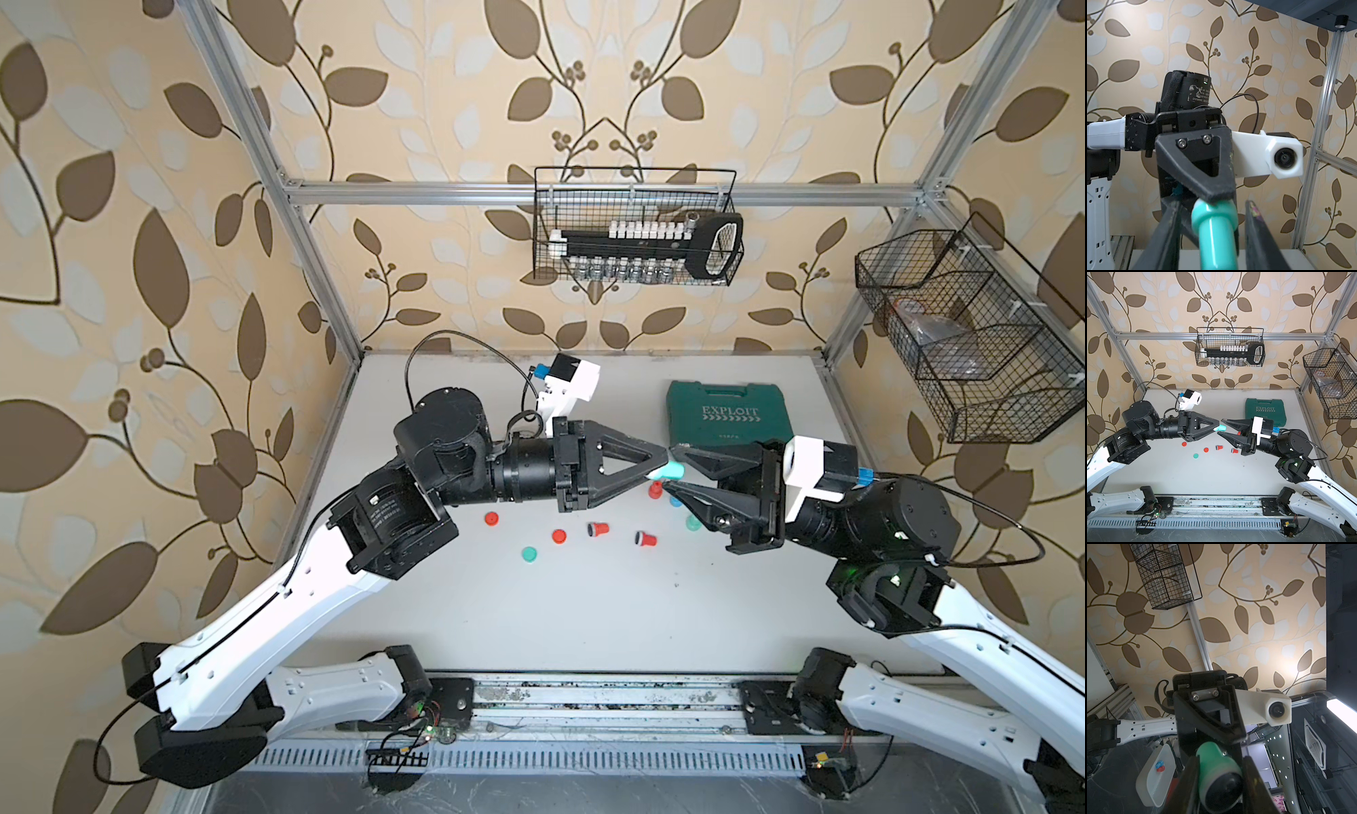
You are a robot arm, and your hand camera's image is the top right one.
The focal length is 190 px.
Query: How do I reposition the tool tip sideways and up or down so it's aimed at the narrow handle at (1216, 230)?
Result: Right 0.1 cm, down 0.9 cm.
